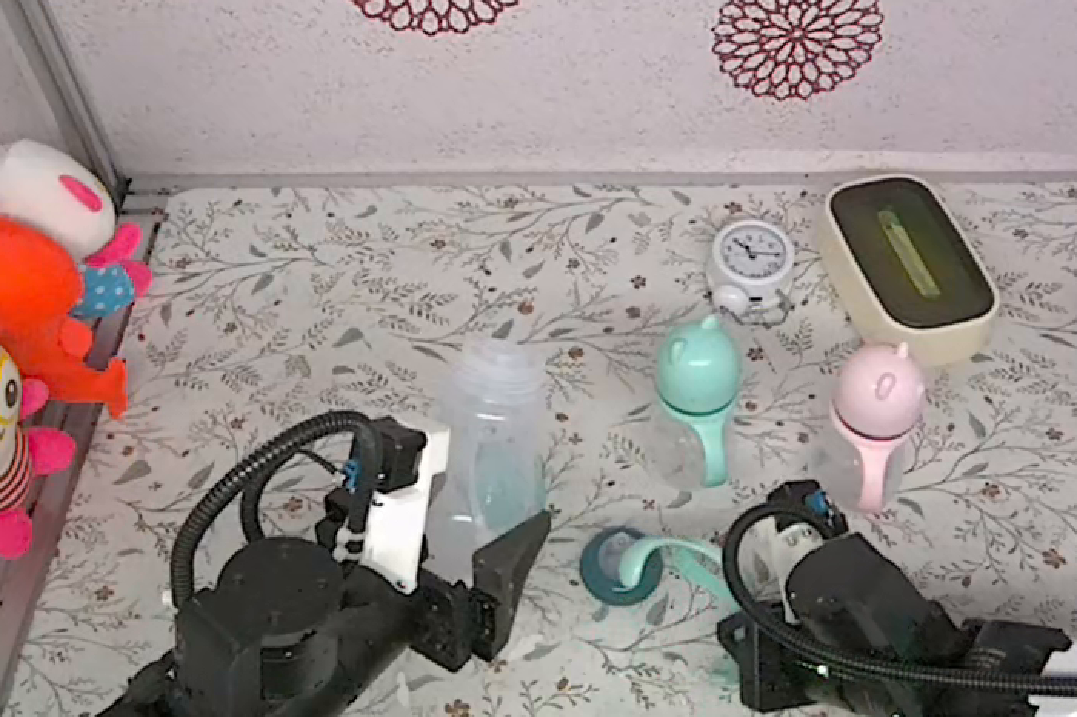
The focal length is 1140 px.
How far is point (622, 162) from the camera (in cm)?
127.1
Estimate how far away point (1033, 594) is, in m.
0.940
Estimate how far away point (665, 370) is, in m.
0.881
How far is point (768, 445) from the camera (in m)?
1.029
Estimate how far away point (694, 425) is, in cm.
90.3
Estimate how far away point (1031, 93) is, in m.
1.211
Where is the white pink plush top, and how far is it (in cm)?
(17, 180), 95.4 cm
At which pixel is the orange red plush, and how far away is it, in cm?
(8, 270), 90.5 cm
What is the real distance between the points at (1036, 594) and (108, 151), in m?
1.028
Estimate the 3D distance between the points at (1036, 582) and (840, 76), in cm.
54.0
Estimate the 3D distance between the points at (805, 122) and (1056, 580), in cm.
53.5
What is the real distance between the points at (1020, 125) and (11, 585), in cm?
108.0
